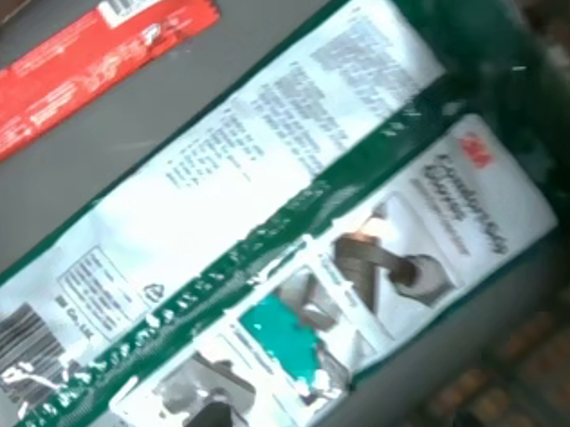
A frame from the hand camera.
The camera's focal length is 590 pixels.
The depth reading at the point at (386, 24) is 24.2 centimeters.
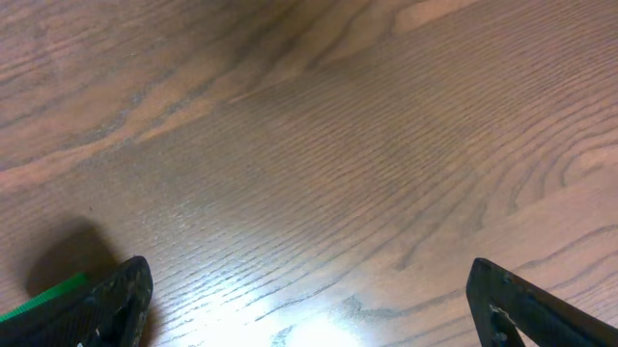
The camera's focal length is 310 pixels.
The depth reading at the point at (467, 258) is 26.6 centimeters.
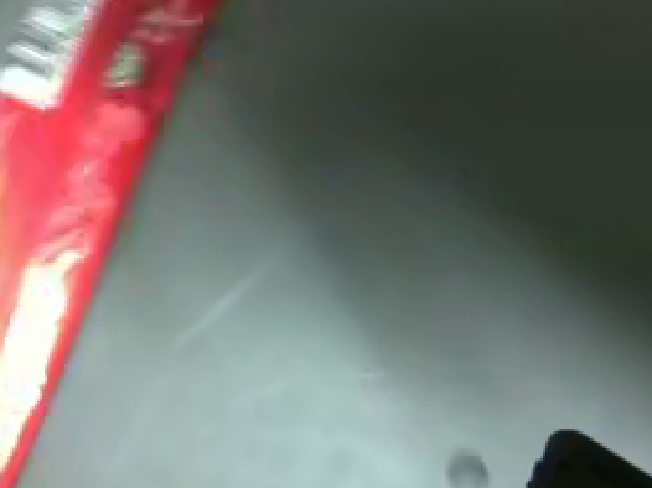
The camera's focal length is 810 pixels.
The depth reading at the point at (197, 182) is 13.6 centimeters.
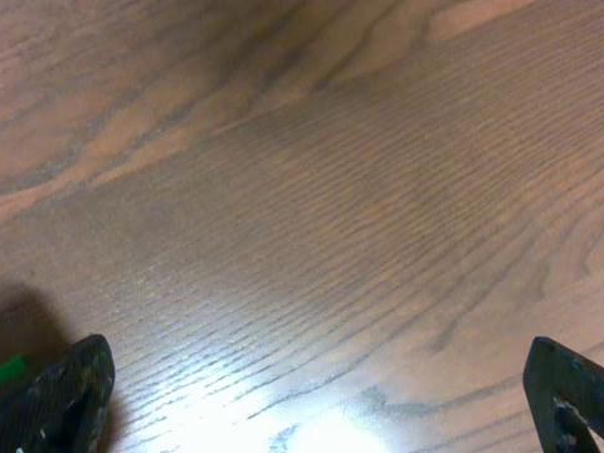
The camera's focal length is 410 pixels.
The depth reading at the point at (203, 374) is 24.6 centimeters.
